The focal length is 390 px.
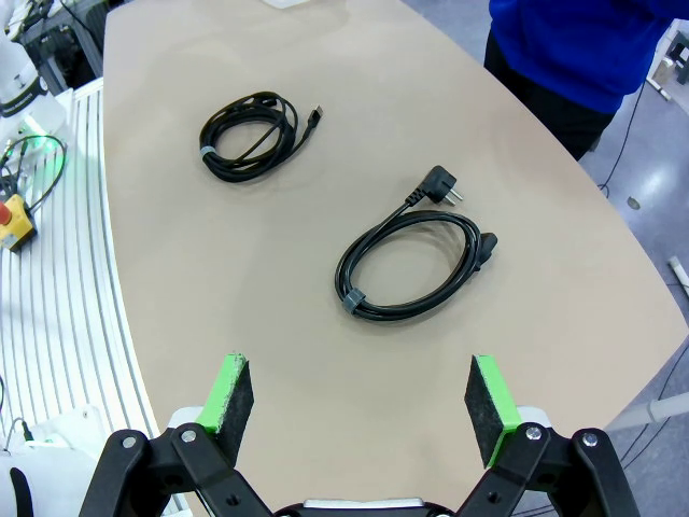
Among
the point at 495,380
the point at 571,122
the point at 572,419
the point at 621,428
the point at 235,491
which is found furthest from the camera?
the point at 621,428

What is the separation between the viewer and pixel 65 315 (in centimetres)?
51.6

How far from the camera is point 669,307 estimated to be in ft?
1.218

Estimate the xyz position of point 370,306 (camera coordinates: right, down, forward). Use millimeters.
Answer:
(23, 35, 356)

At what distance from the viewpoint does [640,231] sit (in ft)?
4.835

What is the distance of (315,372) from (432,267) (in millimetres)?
157

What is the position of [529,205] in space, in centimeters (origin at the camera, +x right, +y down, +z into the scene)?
(22.1, -7.6, 43.1)

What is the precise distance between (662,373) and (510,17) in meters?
1.444

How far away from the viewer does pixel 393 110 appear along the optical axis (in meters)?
0.497

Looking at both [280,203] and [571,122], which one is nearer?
[280,203]

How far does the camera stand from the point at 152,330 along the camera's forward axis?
36.1cm

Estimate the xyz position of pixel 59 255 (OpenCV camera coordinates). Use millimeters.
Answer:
(-512, -23, 564)

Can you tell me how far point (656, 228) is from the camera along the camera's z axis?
1478 mm

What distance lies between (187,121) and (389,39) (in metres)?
0.360

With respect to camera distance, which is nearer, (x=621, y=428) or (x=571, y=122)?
(x=571, y=122)

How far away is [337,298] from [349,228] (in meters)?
0.080

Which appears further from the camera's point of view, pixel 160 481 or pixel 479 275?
pixel 479 275

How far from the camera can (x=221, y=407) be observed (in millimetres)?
104

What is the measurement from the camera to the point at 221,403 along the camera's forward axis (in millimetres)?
106

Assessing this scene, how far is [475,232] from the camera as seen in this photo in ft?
1.249

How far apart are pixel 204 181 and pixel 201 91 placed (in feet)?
0.620

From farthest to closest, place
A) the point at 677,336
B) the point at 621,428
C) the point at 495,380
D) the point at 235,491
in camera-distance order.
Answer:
the point at 621,428 > the point at 677,336 > the point at 495,380 > the point at 235,491

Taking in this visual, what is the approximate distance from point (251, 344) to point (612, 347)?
38.3 centimetres
